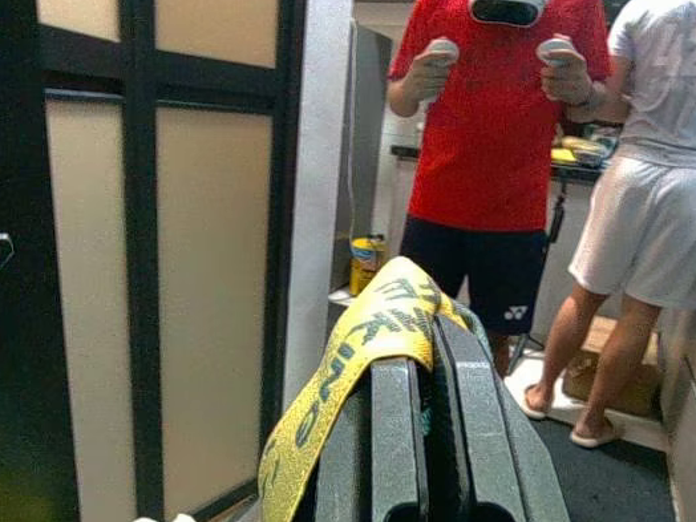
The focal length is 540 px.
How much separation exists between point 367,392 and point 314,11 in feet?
3.779

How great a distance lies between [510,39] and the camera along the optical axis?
115.0 cm

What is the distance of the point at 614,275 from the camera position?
4.922 feet

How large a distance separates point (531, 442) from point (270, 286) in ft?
3.654

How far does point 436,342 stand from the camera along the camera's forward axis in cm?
9.0

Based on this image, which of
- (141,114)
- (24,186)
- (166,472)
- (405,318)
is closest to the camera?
(405,318)

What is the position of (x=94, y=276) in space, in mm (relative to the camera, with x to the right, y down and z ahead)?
(-392, 26, 837)

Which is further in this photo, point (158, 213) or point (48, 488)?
point (158, 213)

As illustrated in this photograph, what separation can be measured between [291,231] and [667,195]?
3.190ft

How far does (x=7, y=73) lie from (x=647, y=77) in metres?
1.444

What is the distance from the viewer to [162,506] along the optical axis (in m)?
1.037

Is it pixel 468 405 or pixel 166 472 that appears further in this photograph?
pixel 166 472

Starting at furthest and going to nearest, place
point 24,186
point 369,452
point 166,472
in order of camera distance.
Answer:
point 166,472
point 24,186
point 369,452

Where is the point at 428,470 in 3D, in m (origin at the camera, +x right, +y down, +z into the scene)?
(0.012, 0.031, 0.078)

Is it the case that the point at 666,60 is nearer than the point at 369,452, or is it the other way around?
the point at 369,452

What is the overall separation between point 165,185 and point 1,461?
1.797 feet

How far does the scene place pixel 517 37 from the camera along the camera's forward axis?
45.17 inches

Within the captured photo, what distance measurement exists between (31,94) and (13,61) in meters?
0.025

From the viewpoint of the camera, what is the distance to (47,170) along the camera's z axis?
426mm

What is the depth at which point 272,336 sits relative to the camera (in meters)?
1.209

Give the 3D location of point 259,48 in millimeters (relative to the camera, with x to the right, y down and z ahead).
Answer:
(-165, -397, 1012)

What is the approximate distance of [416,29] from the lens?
4.116 feet

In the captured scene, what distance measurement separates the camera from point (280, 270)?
1173mm
